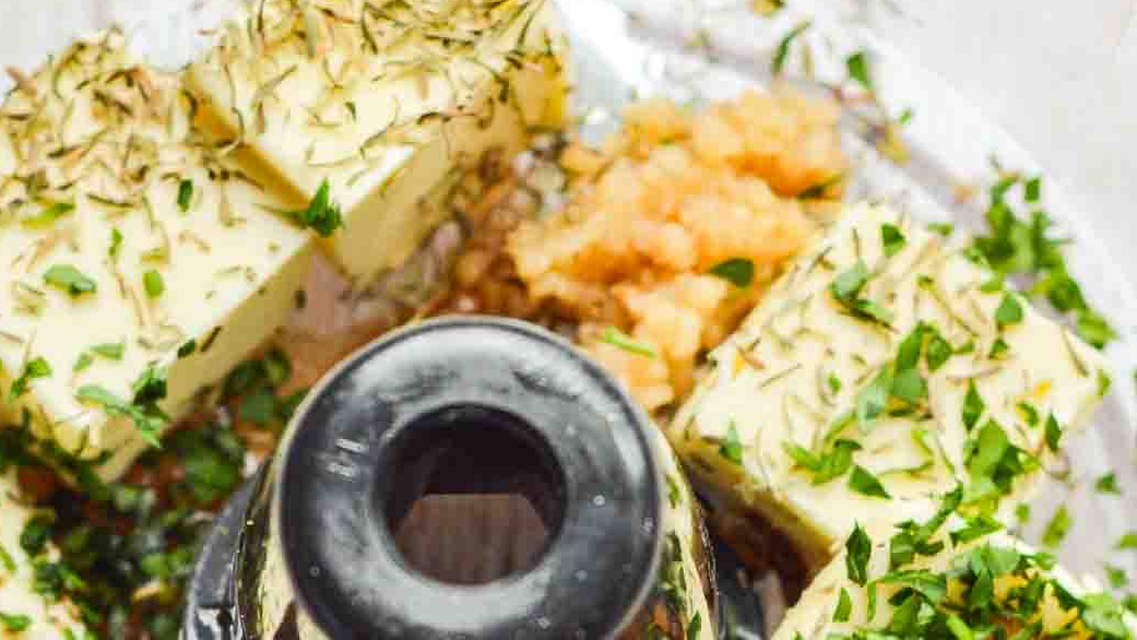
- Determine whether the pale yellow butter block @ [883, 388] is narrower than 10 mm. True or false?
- false
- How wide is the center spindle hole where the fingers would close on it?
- 17 mm
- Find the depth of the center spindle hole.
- 308 mm
